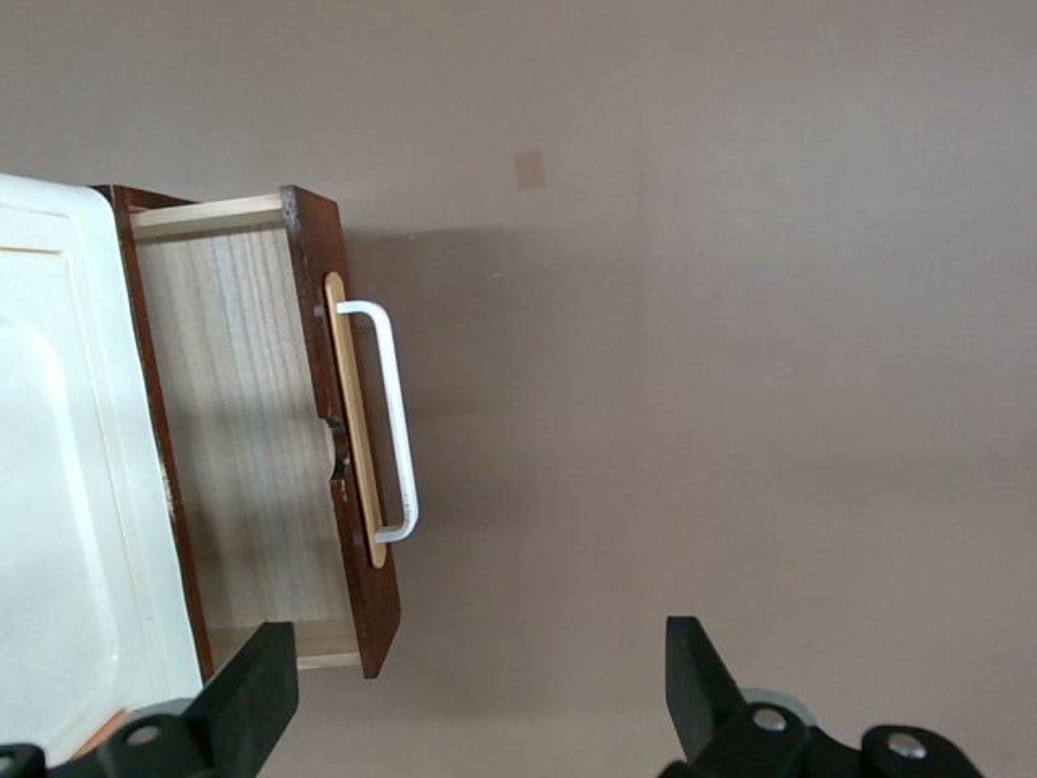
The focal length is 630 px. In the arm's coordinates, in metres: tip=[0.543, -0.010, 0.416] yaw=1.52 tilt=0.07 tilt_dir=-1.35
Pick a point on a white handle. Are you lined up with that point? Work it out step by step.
White handle: at (358, 307)
Where the gripper would land: (537, 371)
Gap right in the picture ~ -0.109 m
Gap up in the picture ~ 0.067 m
Picture right, in the arm's axes = (cos(yaw), sin(yaw)) = (cos(1.52), sin(1.52)) = (0.051, 0.999)
Picture up, in the arm's axes = (-sin(yaw), cos(yaw)) = (-0.999, 0.051)
Move = gap right * picture right + gap up * picture up = -0.109 * (0.051, 0.999) + 0.067 * (-0.999, 0.051) = (-0.072, -0.105) m
Target = tip + move = (0.543, -0.010) + (-0.072, -0.105) = (0.471, -0.115) m
Length of the move = sqrt((-0.072)**2 + (-0.105)**2) = 0.127 m
Lined up (within 0.02 m)? 0.127 >= 0.02, so no
